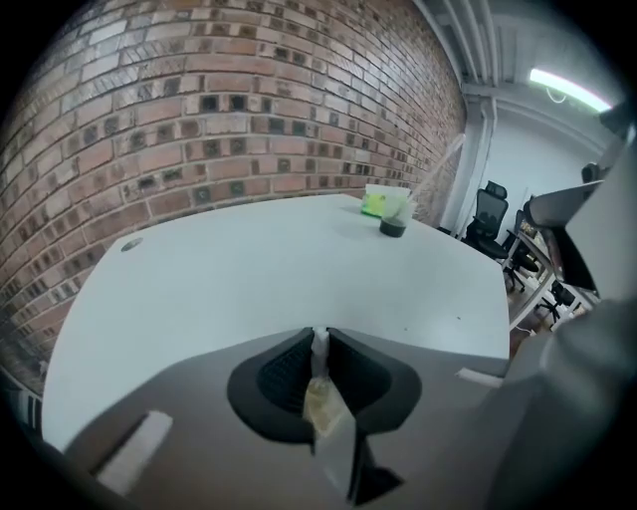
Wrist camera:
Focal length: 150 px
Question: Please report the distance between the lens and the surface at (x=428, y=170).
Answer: ~107.8 centimetres

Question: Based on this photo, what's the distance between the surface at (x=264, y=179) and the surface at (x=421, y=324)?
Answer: ~48.6 centimetres

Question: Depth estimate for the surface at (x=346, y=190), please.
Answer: ~62.9 centimetres

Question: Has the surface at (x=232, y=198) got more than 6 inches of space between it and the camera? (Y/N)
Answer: Y

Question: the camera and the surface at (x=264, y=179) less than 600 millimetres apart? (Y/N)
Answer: Y

